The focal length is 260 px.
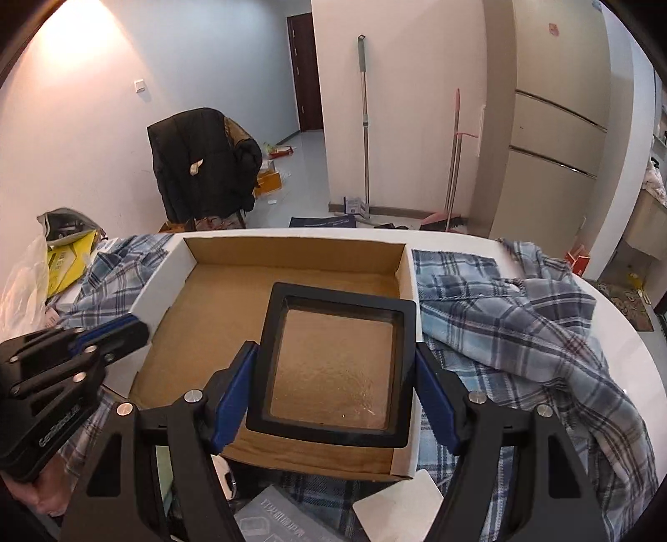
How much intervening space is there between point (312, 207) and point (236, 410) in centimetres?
183.3

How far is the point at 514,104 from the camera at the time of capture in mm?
618

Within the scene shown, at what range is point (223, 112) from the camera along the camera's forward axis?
2.016 m

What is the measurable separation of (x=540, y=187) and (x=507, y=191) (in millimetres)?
176

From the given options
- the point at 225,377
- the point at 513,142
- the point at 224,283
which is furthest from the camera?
the point at 513,142

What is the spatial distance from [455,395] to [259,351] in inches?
3.13

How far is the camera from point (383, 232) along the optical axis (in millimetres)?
313

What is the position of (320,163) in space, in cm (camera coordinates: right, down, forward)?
(-12.7, -121.8, 252.1)

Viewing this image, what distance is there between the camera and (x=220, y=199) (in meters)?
1.272

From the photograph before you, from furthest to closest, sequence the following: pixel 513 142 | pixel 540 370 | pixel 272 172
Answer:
pixel 272 172 > pixel 513 142 > pixel 540 370

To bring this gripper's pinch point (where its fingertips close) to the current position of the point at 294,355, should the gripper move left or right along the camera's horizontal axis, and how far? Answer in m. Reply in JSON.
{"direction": "left", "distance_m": 0.018}

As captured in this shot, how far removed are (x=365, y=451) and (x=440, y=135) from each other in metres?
1.509

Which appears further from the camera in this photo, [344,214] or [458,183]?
[344,214]

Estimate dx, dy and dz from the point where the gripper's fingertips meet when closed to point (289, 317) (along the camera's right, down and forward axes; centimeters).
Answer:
(-2.1, -1.9, -1.4)

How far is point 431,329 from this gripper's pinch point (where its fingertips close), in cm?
10.9

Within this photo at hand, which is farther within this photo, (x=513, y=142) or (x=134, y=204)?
(x=134, y=204)

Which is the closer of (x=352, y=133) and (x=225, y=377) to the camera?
(x=225, y=377)

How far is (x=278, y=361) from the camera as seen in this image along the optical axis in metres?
0.105

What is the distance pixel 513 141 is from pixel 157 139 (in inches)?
66.12

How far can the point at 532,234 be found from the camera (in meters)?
0.950

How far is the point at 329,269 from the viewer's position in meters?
0.250

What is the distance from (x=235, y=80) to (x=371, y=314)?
3.040 metres

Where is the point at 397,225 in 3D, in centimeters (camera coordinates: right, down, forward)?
(40.8, -33.3, 155.2)

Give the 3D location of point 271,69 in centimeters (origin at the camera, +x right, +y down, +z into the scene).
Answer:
(-82.5, -281.1, 253.3)

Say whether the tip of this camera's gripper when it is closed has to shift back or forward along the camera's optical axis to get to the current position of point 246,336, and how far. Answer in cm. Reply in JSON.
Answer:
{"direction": "forward", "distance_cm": 7.9}

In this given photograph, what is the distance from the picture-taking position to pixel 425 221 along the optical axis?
52.81 inches

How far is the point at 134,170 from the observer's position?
1276 mm
